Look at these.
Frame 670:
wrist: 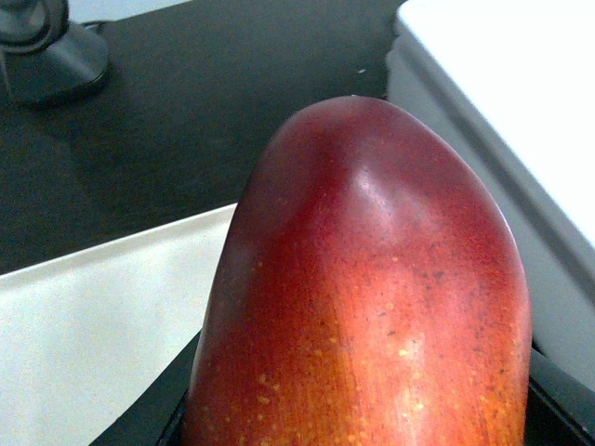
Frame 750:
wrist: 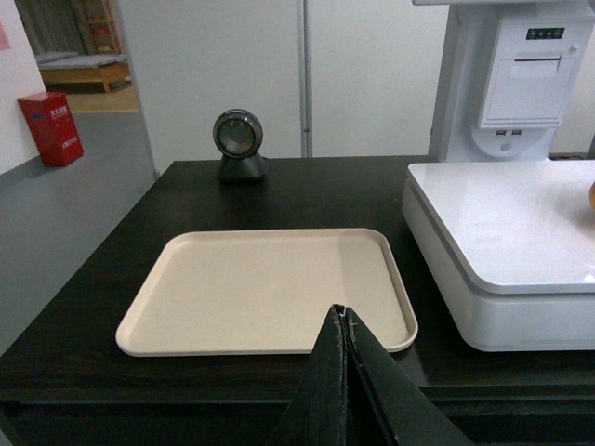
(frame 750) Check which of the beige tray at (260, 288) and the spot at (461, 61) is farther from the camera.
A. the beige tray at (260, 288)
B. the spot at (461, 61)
B
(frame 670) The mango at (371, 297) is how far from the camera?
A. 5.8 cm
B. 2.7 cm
A
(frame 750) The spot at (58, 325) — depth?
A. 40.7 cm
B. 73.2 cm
A
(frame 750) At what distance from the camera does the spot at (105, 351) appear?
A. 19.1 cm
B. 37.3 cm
B
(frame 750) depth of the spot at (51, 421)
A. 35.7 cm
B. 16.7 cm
A
